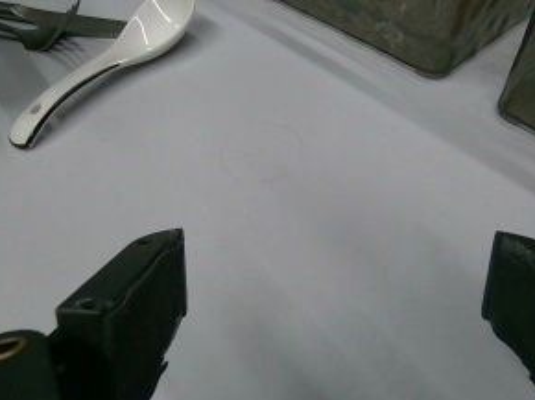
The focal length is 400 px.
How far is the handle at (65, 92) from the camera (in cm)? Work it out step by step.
True size ~ 7.3 cm
Edge pixels: (11, 142), (110, 53)
Apparent size = sqrt((110 - 11)**2 + (142 - 53)**2) = 133 px
Distance from the camera = focal length * true size / apparent size = 400 * 7.3 / 133 = 22.0 cm
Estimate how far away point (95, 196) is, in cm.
18.2
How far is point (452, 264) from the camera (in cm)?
14.5
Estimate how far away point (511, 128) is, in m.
0.18
